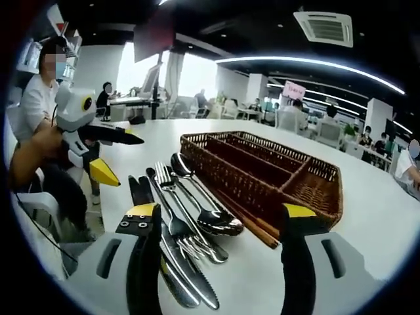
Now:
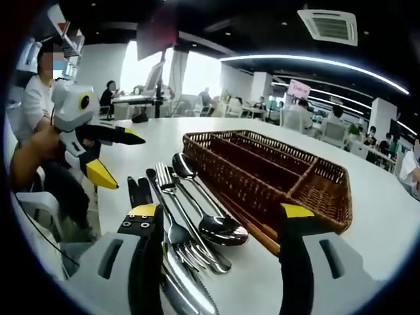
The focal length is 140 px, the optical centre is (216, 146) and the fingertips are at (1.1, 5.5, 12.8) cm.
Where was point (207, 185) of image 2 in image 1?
[204, 183]
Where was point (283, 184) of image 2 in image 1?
[276, 181]
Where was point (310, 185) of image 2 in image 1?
[303, 183]
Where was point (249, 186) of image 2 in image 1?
[243, 183]
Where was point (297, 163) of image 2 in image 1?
[291, 163]
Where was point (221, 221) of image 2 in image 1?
[218, 215]
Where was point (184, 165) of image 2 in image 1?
[182, 164]
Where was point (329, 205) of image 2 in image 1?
[322, 201]
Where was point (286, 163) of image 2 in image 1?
[279, 161]
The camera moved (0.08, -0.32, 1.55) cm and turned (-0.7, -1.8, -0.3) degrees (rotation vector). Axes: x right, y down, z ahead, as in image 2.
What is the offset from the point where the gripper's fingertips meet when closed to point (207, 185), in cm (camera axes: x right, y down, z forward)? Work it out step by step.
Match in image 1: (204, 183)
Lens distortion: small
Without the rotation = (204, 183) rotated by (0.7, 1.8, 0.3) degrees = (208, 181)
Parallax in y = 181 − 185 = -4 px, too small to triangulate
Depth ≈ 23.2 cm
Right of the camera ≈ -1.7 cm
Down from the camera ≈ 6.7 cm
Offset = (right, down, depth) − fingertips = (-1.7, 6.7, 23.2) − (1.1, 5.5, 12.8) = (-2.8, 1.2, 10.4) cm
If I closed now, would that point be between the fingertips? no
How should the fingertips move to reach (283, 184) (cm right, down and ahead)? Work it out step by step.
Match in image 1: (276, 181)
Lens distortion: too large to triangulate
Depth ≈ 22.7 cm
Right of the camera ≈ 12.1 cm
Down from the camera ≈ 6.9 cm
Offset = (right, down, depth) − fingertips = (12.1, 6.9, 22.7) − (1.1, 5.5, 12.8) = (11.0, 1.4, 9.9) cm
If I closed now, would that point be between the fingertips? no
